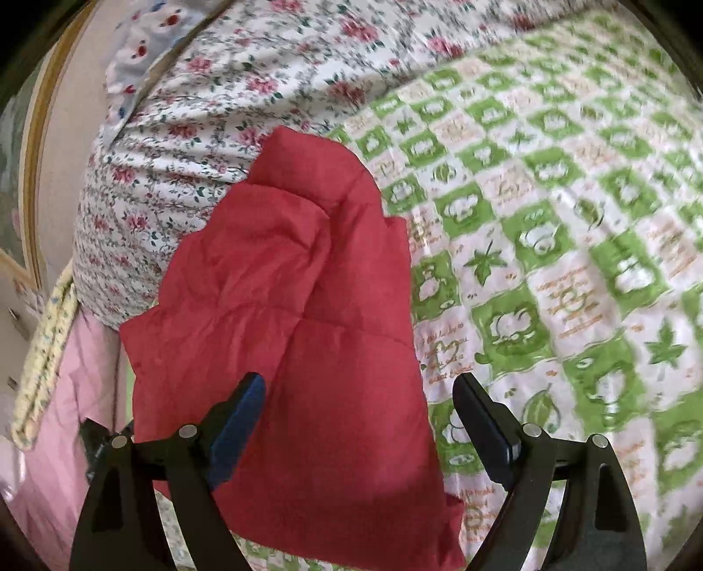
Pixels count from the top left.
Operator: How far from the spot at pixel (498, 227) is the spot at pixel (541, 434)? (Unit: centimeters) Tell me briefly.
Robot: approx 13.1 centimeters
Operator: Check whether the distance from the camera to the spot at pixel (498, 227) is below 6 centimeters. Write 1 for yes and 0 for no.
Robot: 0
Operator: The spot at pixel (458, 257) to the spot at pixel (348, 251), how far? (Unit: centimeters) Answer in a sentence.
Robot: The distance is about 7.9 centimeters.
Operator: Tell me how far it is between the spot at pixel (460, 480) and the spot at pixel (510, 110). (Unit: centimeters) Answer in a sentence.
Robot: My estimate is 29.0 centimeters.
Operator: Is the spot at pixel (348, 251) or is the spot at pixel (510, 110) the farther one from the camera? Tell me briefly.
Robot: the spot at pixel (510, 110)
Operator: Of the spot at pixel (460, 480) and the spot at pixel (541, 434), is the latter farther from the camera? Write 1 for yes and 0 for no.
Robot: 0
